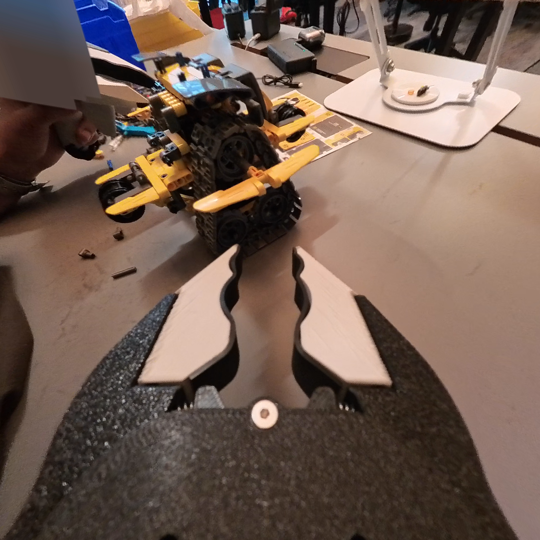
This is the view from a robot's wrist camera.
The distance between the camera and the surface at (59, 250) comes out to 26.0 cm.
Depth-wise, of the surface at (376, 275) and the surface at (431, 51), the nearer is the surface at (376, 275).
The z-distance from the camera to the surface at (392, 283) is 19.1 cm.
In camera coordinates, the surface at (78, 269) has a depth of 24.1 cm.
